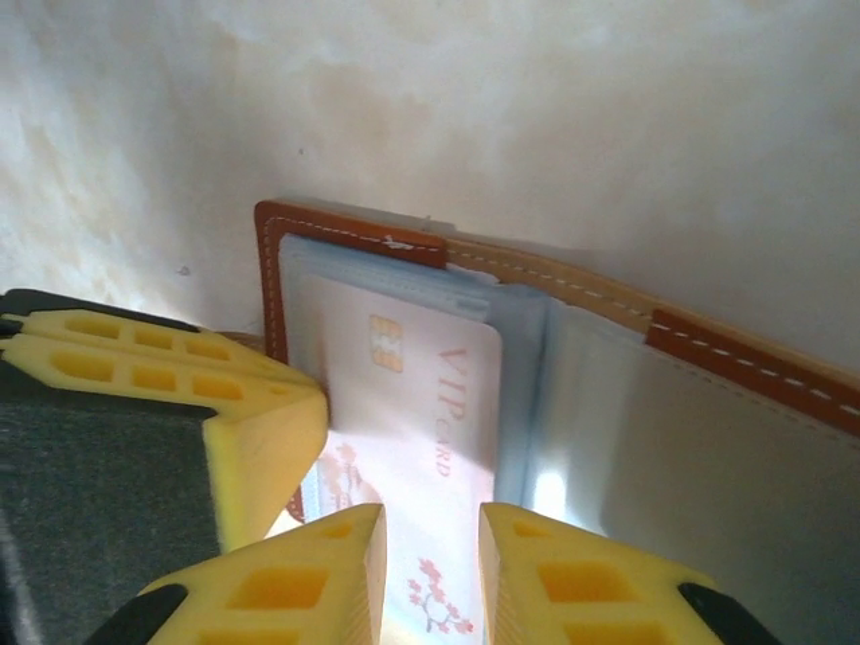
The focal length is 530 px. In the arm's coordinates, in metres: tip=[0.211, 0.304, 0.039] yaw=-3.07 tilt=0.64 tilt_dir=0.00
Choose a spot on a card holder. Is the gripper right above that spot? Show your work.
Card holder: at (685, 437)
Spot straight below the gripper: (481, 480)
Error right in the picture ≈ 0.033 m
Error up in the picture ≈ 0.019 m
Picture right, in the arm's axes = (cos(yaw), sin(yaw)) = (cos(-3.07), sin(-3.07)) = (-0.997, -0.072)
Picture up, in the arm's axes = (-sin(yaw), cos(yaw)) = (0.072, -0.997)
Move = error right × picture right + error up × picture up = 0.033 × (-0.997, -0.072) + 0.019 × (0.072, -0.997) = (-0.032, -0.021) m
Goal = tip + move = (0.211, 0.304) + (-0.032, -0.021) = (0.179, 0.283) m
Length of the move = √((-0.032)² + (-0.021)²) = 0.038 m
Lined up (within 0.02 m)? 0.038 ≥ 0.02, so no
